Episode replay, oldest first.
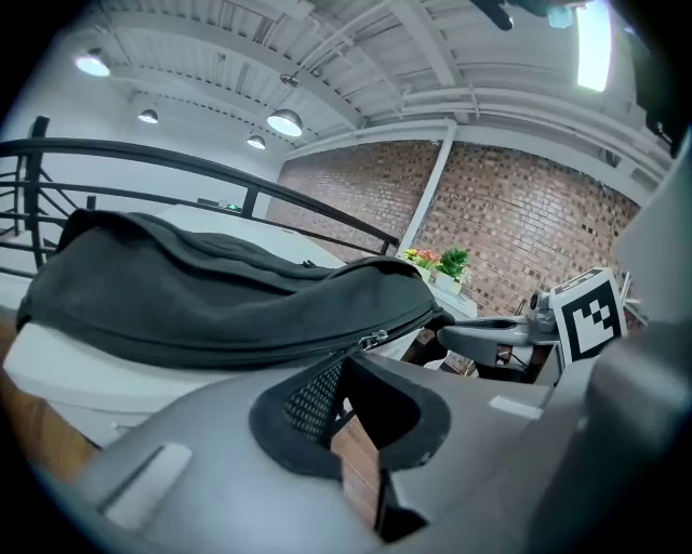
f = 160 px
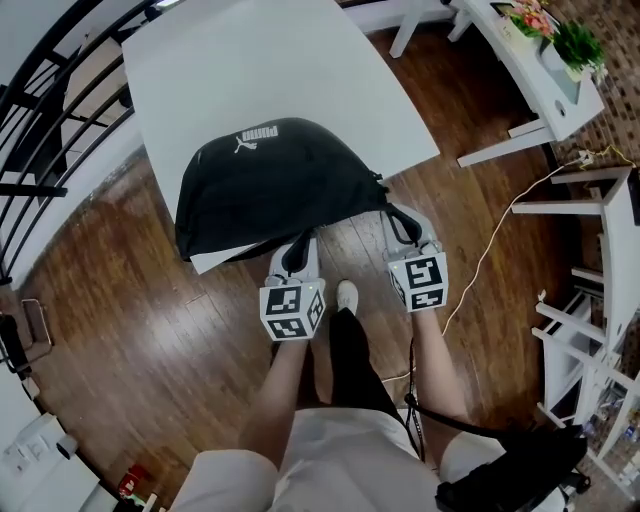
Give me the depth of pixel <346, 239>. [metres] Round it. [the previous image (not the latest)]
2.5 m
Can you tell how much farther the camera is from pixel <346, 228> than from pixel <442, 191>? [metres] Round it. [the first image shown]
1.0 m
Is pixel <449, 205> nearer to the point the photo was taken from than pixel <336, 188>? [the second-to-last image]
Yes
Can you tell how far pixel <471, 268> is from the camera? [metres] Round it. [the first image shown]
1.3 m
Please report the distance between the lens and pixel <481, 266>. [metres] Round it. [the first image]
1.3 m
